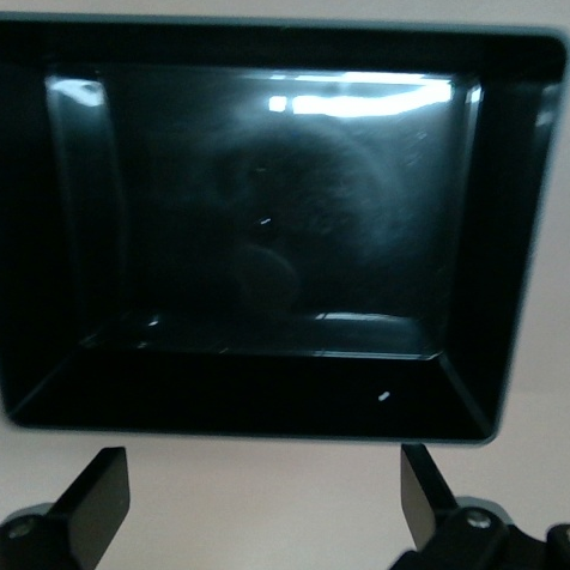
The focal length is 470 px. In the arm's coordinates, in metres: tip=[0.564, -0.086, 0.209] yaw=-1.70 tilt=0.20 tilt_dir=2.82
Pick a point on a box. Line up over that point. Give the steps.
Box: pixel (514, 296)
Going straight down, the gripper lands at: (288, 277)
Gap right in the picture ~ 0.139 m
Gap up in the picture ~ 0.014 m (measured parallel to the ground, though from here the point appears below the landing spot)
Picture right, in the arm's axes = (cos(yaw), sin(yaw)) = (cos(-1.70), sin(-1.70)) = (-0.129, -0.992)
Picture up, in the arm's axes = (-sin(yaw), cos(yaw)) = (0.992, -0.129)
Move = gap right * picture right + gap up * picture up = 0.139 * (-0.129, -0.992) + 0.014 * (0.992, -0.129) = (-0.004, -0.140) m
Goal = tip + move = (0.564, -0.086) + (-0.004, -0.140) = (0.560, -0.226) m
Length of the move = sqrt((-0.004)**2 + (-0.140)**2) = 0.140 m
Lined up to begin with (within 0.02 m)? 0.140 >= 0.02, so no
